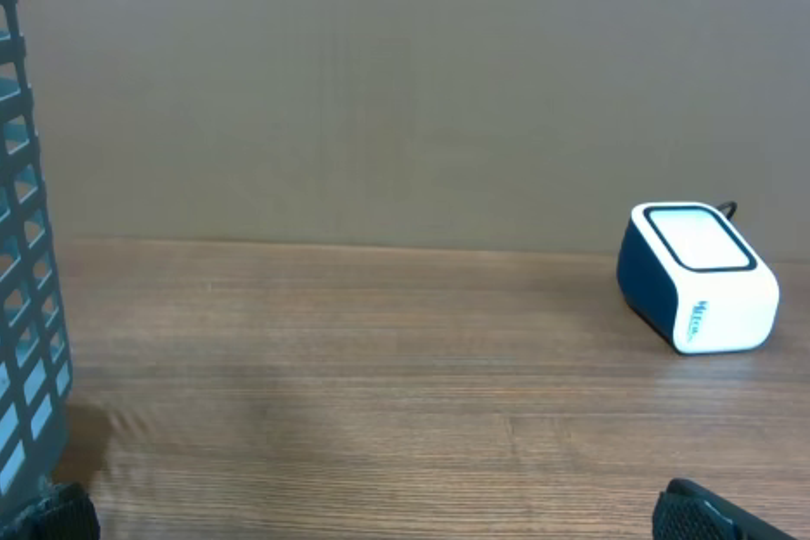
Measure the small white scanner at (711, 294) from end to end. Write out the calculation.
True size ≈ 14.6 cm
Endpoints: (632, 215), (760, 343)
Apparent size = √((760 - 632)² + (343 - 215)²) = 181 px
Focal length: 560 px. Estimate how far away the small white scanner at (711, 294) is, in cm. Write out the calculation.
Distance = focal length · true size / apparent size = 560 · 14.6 / 181 = 45.2 cm
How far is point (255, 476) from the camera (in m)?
0.33
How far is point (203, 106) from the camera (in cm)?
56.6
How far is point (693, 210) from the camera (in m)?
0.49
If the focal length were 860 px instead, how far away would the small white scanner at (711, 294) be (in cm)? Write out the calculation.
Distance = focal length · true size / apparent size = 860 · 14.6 / 181 = 69.4 cm
